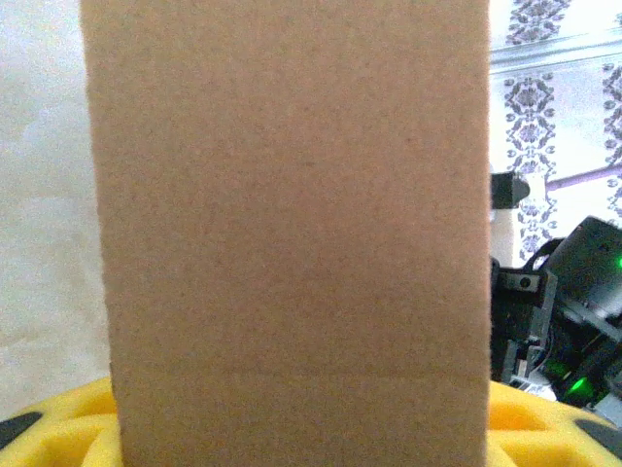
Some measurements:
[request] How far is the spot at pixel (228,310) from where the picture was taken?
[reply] About 5.0 cm.
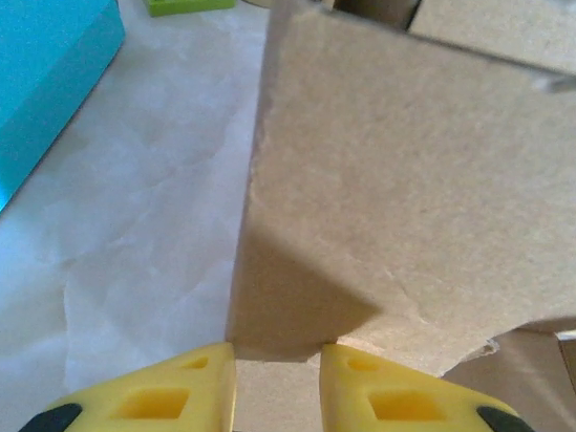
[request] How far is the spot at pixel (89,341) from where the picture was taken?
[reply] About 16.1 cm.
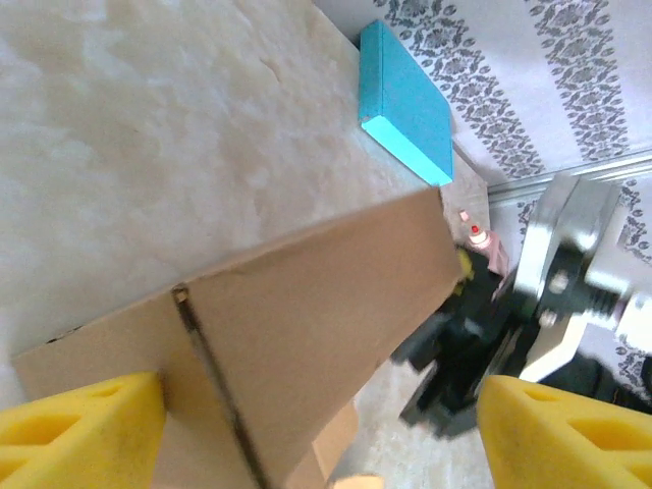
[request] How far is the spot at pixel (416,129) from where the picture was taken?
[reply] About 49.3 cm.
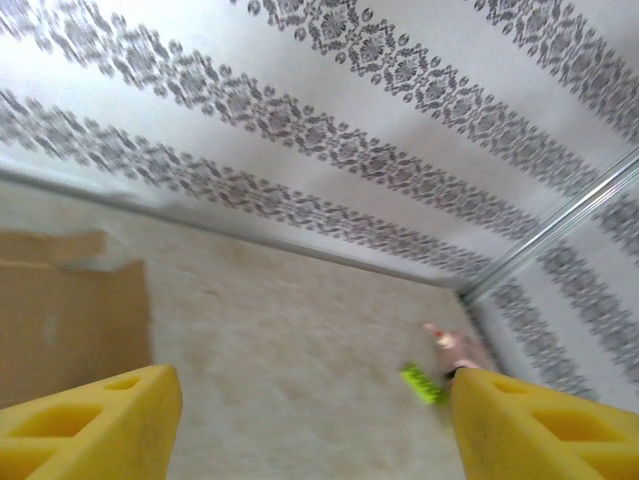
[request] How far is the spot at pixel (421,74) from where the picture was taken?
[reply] About 52.8 cm.
